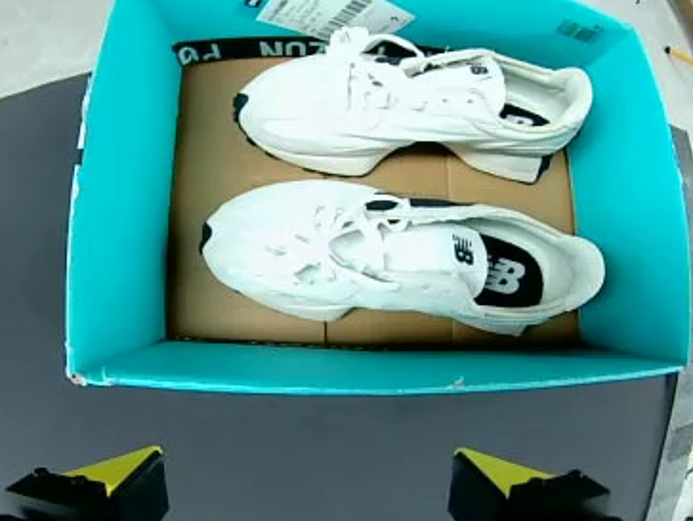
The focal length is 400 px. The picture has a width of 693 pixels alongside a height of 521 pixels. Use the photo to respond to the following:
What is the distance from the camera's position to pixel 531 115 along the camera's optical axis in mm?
326

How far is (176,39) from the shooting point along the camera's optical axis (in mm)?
299

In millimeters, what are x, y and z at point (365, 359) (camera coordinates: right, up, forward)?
(13, -66, 264)

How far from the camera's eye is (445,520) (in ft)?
1.08

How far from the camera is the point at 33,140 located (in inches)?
13.04

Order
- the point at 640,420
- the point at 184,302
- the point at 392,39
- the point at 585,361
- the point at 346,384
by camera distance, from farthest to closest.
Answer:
1. the point at 640,420
2. the point at 184,302
3. the point at 392,39
4. the point at 585,361
5. the point at 346,384

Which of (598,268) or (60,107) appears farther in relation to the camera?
(60,107)

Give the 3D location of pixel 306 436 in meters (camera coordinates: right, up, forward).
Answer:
(-0.034, -0.154, 0.327)

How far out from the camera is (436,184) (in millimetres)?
358

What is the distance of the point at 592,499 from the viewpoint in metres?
0.06

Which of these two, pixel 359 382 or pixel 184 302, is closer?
pixel 359 382

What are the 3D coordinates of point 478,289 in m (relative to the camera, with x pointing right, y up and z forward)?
(0.087, -0.017, 0.254)

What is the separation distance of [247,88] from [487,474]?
1.008ft

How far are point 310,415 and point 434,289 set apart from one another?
0.556 feet

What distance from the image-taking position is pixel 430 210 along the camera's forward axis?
10.27 inches

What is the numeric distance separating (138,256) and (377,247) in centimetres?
16.8

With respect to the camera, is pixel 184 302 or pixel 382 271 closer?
pixel 382 271

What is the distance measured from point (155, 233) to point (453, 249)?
0.736 feet

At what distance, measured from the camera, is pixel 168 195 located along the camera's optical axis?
326 mm

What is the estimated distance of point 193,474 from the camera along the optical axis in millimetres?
312

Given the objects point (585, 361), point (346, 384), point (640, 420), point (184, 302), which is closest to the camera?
point (346, 384)

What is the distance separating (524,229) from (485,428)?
189 millimetres

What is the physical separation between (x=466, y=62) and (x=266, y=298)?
0.772 feet
